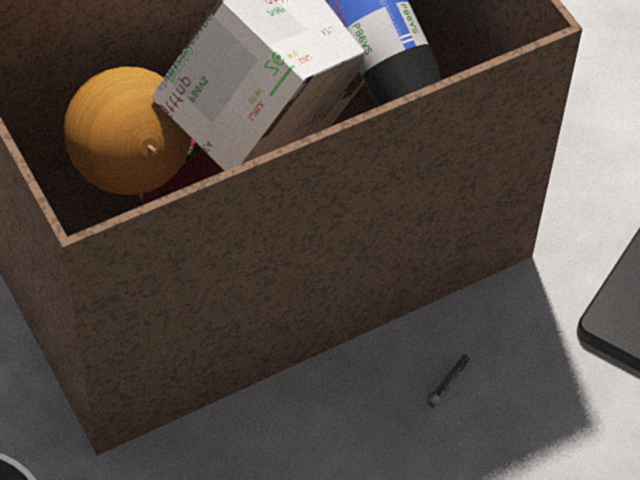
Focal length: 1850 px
Checking: how far is the box at (261,77) from my camera right now?
[1] 1.002m
[2] 9.101m
[3] 2.091m
[4] 4.362m
1
which is deeper the bottle at (388,47) or the point at (580,86)
[1] the point at (580,86)
[2] the bottle at (388,47)
1
What distance is the bolt at (447,382) from the camera at?
[1] 1.693m
[2] 1.101m
2
Estimate the camera's range to the point at (358,9).
[1] 2.182m
[2] 0.504m
[3] 1.048m
3
If you stretched a string from the bolt at (447,382) straight to the point at (580,86), how long would it be?
[1] 0.253m
[2] 0.437m
1
